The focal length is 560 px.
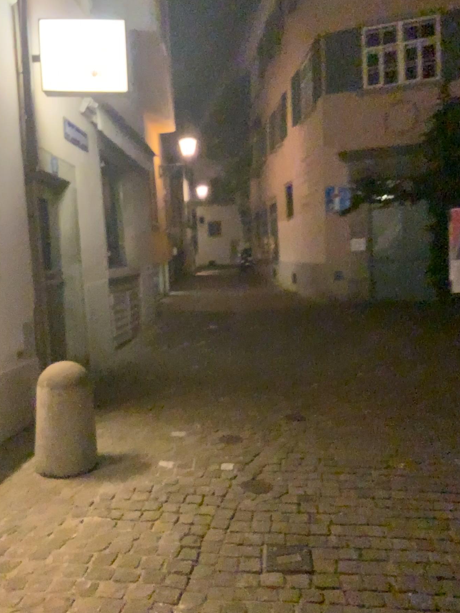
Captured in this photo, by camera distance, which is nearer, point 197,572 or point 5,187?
point 197,572

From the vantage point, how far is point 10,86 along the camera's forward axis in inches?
163

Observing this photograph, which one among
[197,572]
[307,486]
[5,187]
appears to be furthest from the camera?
[5,187]

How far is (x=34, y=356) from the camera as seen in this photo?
182 inches

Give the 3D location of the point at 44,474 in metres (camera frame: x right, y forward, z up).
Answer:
(-1.15, 3.46, -1.04)

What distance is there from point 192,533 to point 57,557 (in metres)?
0.65

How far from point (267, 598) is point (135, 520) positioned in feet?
2.97

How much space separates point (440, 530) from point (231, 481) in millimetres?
1216

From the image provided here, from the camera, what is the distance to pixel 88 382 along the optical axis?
11.9ft

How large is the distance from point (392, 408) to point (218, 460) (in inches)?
70.4

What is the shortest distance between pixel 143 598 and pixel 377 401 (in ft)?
10.5

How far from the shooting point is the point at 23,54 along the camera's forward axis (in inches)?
174

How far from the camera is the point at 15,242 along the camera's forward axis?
13.8 feet

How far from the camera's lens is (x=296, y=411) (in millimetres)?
4805

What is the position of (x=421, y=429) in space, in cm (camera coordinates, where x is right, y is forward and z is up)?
(147, 430, -95)

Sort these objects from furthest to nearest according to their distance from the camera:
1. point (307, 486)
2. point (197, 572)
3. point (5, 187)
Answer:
point (5, 187), point (307, 486), point (197, 572)

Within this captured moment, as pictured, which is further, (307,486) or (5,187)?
(5,187)

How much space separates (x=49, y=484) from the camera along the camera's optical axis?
3355mm

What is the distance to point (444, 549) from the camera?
2.69 meters

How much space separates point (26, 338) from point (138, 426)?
1.13 meters

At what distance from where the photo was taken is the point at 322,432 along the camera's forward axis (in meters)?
4.31

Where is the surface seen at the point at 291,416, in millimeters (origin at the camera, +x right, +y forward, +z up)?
(516, 4684, -922)
